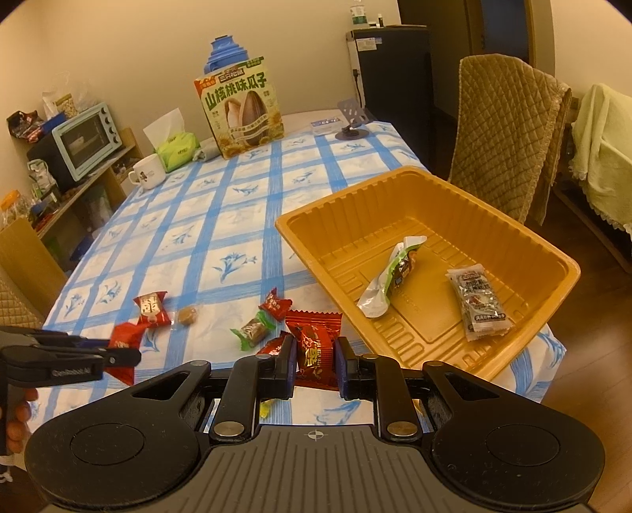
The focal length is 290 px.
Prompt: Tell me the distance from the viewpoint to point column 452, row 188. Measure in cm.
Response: 32.1 cm

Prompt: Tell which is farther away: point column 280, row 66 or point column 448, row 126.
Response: point column 448, row 126

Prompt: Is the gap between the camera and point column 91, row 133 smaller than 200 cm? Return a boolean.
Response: true

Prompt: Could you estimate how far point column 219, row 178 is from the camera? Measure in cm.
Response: 64.9 cm

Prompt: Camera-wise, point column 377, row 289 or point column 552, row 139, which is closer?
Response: point column 377, row 289

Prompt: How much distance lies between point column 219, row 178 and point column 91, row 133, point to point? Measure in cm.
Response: 110.8 cm

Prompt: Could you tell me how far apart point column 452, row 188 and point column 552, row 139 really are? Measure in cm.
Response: 54.3 cm

